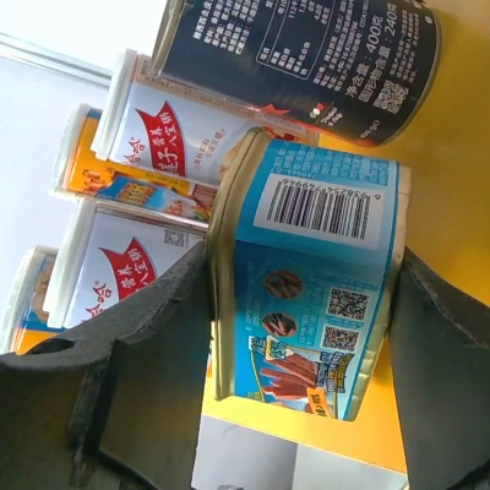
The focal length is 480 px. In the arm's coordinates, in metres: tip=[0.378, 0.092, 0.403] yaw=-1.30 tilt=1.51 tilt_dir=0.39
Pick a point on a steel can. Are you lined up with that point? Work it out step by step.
Steel can: at (306, 238)
Where the gripper would land, going straight down: (434, 278)
Error right in the picture ≈ 0.023 m (measured in the arm's xy plane; from this camera angle, the point appears left of the landing spot)
Error up in the picture ≈ -0.007 m (measured in the arm's xy plane; from this camera angle, the point appears above the landing spot)
Picture right, in the arm's axes = (cos(yaw), sin(yaw)) = (cos(-1.30), sin(-1.30)) = (0.267, -0.964)
Picture up, in the arm's axes = (-sin(yaw), cos(yaw)) = (0.964, 0.267)
Move = error right * picture right + error up * picture up = 0.023 * (0.267, -0.964) + (-0.007) * (0.964, 0.267) = (-0.001, -0.024) m
New position = tip + move = (0.378, 0.092) + (-0.001, -0.024) = (0.377, 0.068) m
Length of the move = sqrt((-0.001)^2 + (-0.024)^2) = 0.024 m
Lined up (within 0.02 m)? 0.024 >= 0.02, so no
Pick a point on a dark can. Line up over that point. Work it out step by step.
Dark can: at (273, 25)
Where the gripper would land, going straight down: (434, 278)
Error right in the picture ≈ 0.013 m (measured in the arm's xy plane; from this camera angle, the point appears left of the landing spot)
Error up in the picture ≈ 0.080 m
Picture right, in the arm's axes = (cos(yaw), sin(yaw)) = (cos(-1.30), sin(-1.30)) = (0.267, -0.964)
Picture up, in the arm's axes = (-sin(yaw), cos(yaw)) = (0.964, 0.267)
Move = error right * picture right + error up * picture up = 0.013 * (0.267, -0.964) + 0.080 * (0.964, 0.267) = (0.081, 0.009) m
New position = tip + move = (0.378, 0.092) + (0.081, 0.009) = (0.459, 0.101) m
Length of the move = sqrt(0.081^2 + 0.009^2) = 0.081 m
Lined up to begin with (within 0.02 m)? 0.081 >= 0.02, so no
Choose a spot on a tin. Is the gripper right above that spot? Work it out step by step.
Tin: at (140, 190)
Where the gripper would land, going straight down: (434, 278)
Error right in the picture ≈ -0.199 m
Error up in the picture ≈ 0.123 m
Picture right, in the arm's axes = (cos(yaw), sin(yaw)) = (cos(-1.30), sin(-1.30)) = (0.267, -0.964)
Picture up, in the arm's axes = (-sin(yaw), cos(yaw)) = (0.964, 0.267)
Move = error right * picture right + error up * picture up = -0.199 * (0.267, -0.964) + 0.123 * (0.964, 0.267) = (0.065, 0.225) m
New position = tip + move = (0.378, 0.092) + (0.065, 0.225) = (0.443, 0.317) m
Length of the move = sqrt(0.065^2 + 0.225^2) = 0.234 m
Lined up (within 0.02 m)? 0.234 >= 0.02, so no
